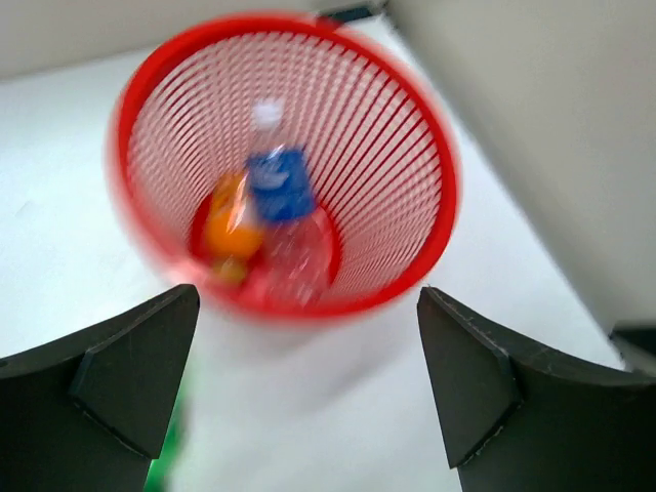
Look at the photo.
what depth is pixel x=176, y=293 at
Report lengths in inches. Answer in a sentence. -> Pixel x=176, y=293 has a depth from the camera of 5 inches.
Need depth of pixel x=386, y=309 from the camera. Report lengths in inches. Answer in a sentence. -> The distance from the camera to pixel x=386, y=309 is 20 inches.
What's the length of the vector from pixel x=451, y=374 to pixel x=308, y=461? Report lengths in inches. Answer in a sentence. -> Pixel x=308, y=461 lies at a distance from pixel x=451, y=374 of about 14 inches.
what depth is pixel x=451, y=374 at
Report lengths in inches. Answer in a sentence. -> The depth at pixel x=451, y=374 is 4 inches.
For my depth test, please say which of pixel x=40, y=429 and pixel x=308, y=461 is the farther object. Answer in a sentence. -> Between pixel x=40, y=429 and pixel x=308, y=461, the object deeper in the scene is pixel x=308, y=461.
Tell me the distance between pixel x=176, y=293 and pixel x=185, y=164. Report lengths in inches. Answer in a sentence. -> A straight line from pixel x=176, y=293 to pixel x=185, y=164 would be 12 inches long.
